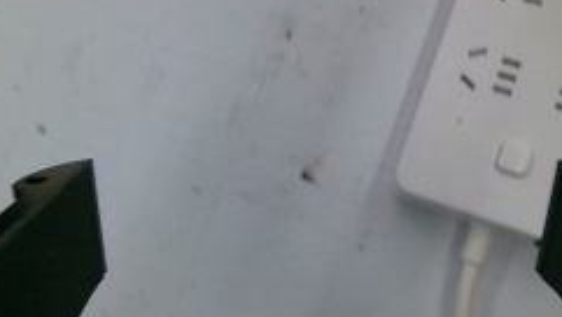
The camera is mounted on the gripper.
Estimate depth: pixel [490, 203]. A rough figure will do. Answer: 20cm
is pixel [17, 278] further away than 10cm from cam Answer: nope
Depth estimate for pixel [75, 287], please. A rough figure will do. Answer: 9cm
